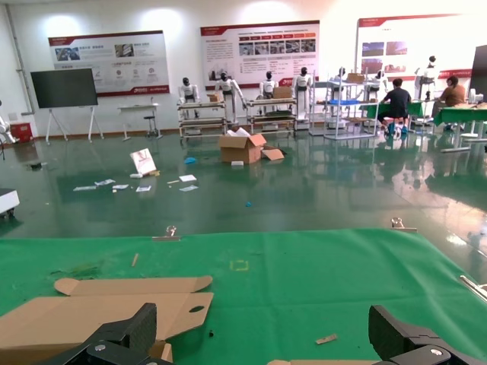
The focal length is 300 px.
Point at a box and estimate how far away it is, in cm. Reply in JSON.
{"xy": [236, 148], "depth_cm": 427.8}
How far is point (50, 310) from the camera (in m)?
0.489
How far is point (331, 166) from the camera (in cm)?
444.2
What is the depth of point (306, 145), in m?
5.549
